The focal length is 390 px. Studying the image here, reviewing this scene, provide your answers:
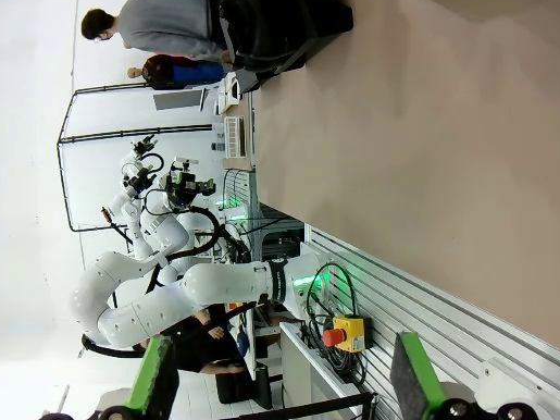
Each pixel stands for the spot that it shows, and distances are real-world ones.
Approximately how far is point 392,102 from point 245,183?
186.5 cm

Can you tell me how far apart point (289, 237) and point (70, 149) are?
2.857m

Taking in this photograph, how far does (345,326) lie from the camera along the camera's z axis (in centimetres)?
83.7

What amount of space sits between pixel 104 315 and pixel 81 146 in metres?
3.537

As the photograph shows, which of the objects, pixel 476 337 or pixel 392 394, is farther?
pixel 392 394

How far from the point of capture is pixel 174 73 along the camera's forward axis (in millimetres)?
5216

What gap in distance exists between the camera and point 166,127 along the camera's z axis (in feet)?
14.502

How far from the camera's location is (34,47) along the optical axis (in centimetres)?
449.0

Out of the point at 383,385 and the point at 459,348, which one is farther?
the point at 383,385

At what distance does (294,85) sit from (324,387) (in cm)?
77.1

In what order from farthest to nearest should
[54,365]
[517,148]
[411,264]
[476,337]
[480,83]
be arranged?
[54,365] > [476,337] > [411,264] > [480,83] > [517,148]

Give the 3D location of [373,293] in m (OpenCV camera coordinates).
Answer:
(0.205, 0.180, 0.830)

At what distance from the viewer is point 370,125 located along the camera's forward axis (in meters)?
0.538

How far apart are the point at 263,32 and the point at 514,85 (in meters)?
0.424

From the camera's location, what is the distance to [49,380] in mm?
3459

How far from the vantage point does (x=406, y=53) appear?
1.434ft

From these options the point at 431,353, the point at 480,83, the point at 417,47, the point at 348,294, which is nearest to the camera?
the point at 480,83

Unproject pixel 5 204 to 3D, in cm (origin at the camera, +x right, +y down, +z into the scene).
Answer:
(-366.0, -14.1, 437.9)

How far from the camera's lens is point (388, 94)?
19.13 inches

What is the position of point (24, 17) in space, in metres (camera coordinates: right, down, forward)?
(-3.696, -2.895, 4.419)

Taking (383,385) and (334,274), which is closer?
(383,385)

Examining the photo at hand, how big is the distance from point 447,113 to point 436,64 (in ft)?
0.191

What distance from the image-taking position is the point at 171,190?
1.178m
